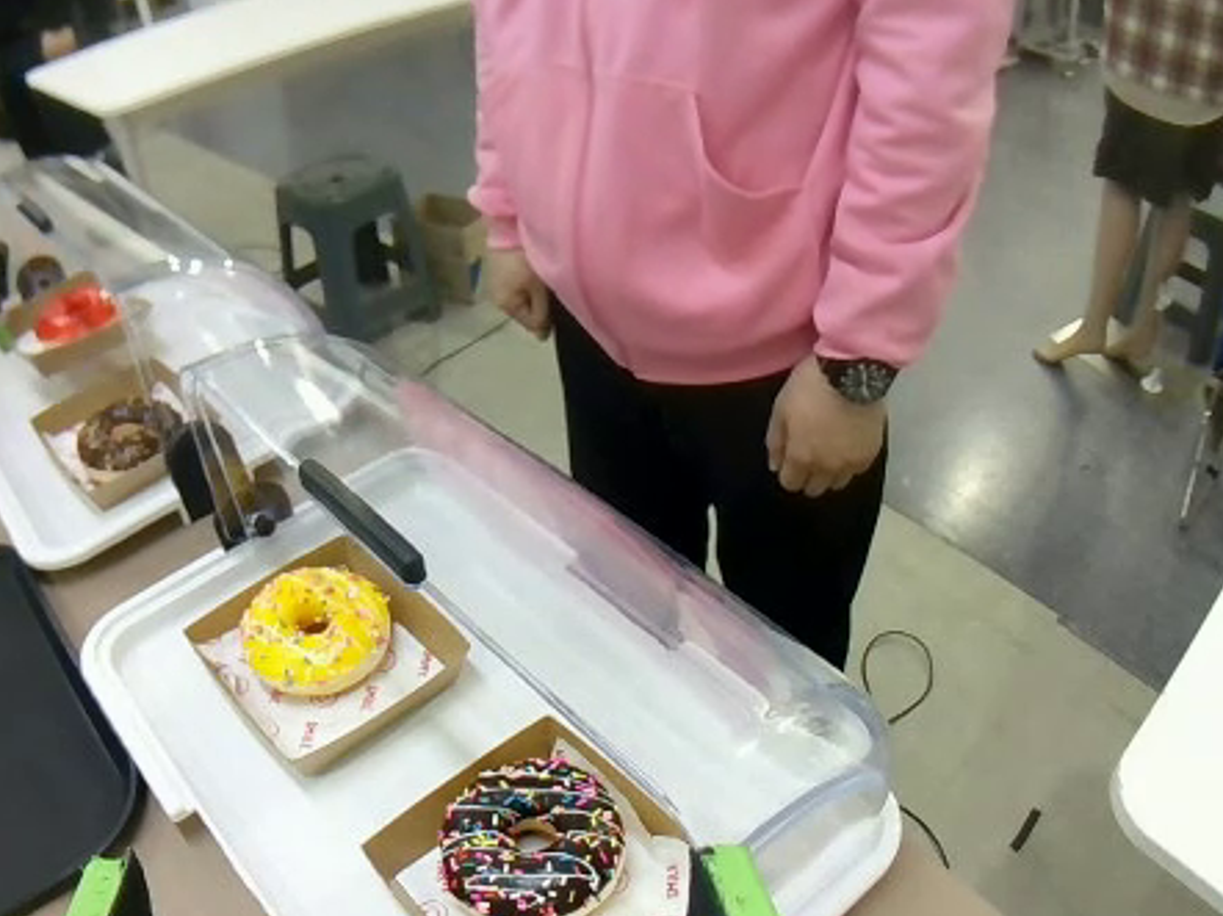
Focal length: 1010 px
**Jaw opening for the yellow donut seen at (319, 621)? (Unit: inches) Round it.**
4

**How far back from the lens is the yellow donut seen at (319, 621)? (Unit: inches) Round it.**
25

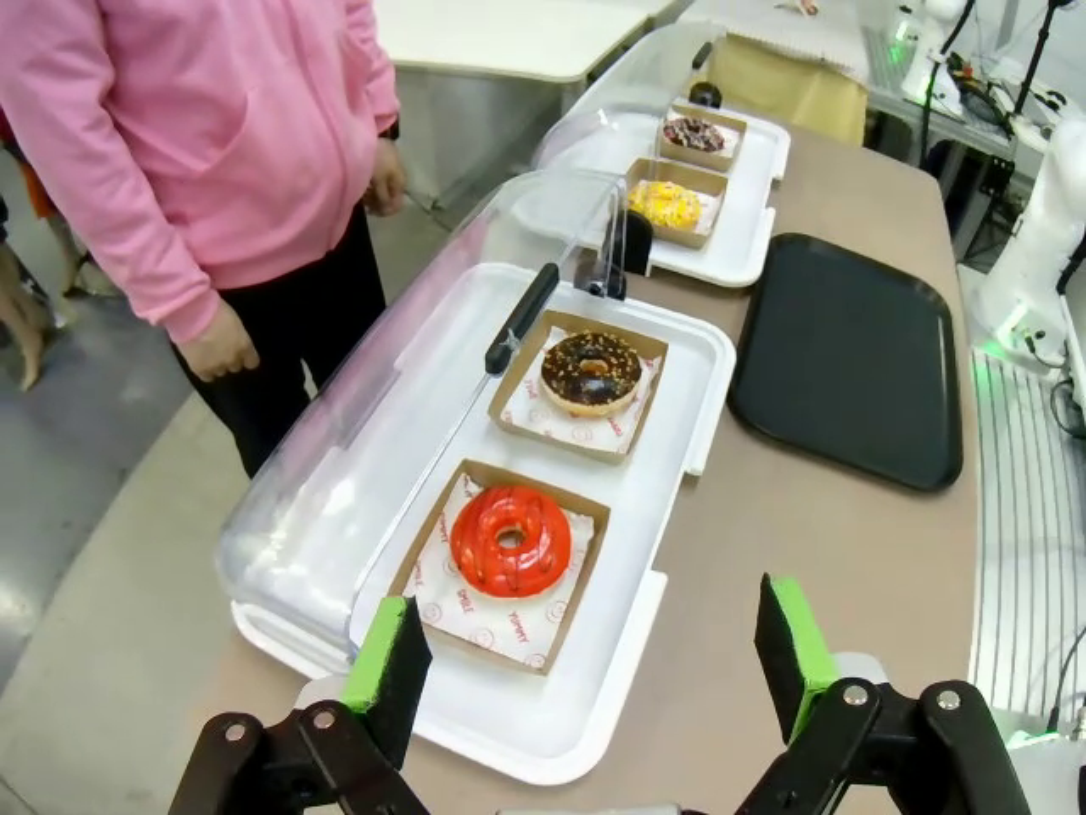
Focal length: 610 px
**Jaw opening for the chocolate donut seen at (589, 377)? (Unit: inches) Round it.**
4

**How far back from the lens is the chocolate donut seen at (589, 377)? (Unit: inches) Round it.**
22

